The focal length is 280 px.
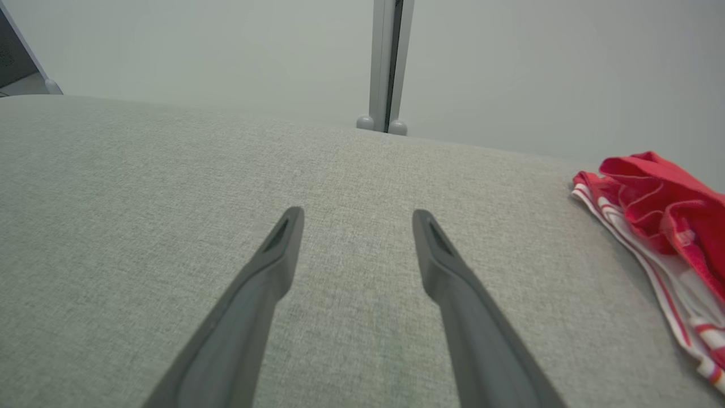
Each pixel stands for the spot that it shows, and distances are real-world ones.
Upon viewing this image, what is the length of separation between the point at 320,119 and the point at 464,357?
0.61 meters

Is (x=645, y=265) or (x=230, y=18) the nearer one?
(x=645, y=265)

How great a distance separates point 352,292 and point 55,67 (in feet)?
3.71

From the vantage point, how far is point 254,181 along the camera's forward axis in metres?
0.22

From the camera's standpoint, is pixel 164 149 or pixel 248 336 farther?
pixel 164 149

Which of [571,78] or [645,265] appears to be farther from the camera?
[571,78]

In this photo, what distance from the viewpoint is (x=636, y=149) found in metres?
0.49

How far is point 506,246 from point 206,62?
0.70 m

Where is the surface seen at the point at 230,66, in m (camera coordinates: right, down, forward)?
(-0.284, -0.292, 0.596)

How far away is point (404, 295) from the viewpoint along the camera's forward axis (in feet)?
0.49

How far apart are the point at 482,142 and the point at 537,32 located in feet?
0.67

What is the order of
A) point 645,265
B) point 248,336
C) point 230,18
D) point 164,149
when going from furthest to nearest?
point 230,18, point 164,149, point 645,265, point 248,336

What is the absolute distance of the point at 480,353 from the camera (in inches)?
2.36

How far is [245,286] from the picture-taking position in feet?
0.23

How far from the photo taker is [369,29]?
1.588ft

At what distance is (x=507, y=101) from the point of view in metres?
0.50

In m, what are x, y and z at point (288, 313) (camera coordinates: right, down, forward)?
(-0.037, 0.058, 0.140)

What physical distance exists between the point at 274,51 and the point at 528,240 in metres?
0.57

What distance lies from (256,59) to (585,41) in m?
0.59

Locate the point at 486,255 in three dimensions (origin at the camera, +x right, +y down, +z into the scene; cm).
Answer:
(8.0, 3.5, 17.4)

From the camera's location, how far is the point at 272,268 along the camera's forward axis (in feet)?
0.26

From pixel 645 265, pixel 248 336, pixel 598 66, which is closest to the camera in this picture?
pixel 248 336

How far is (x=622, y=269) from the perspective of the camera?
0.560 feet
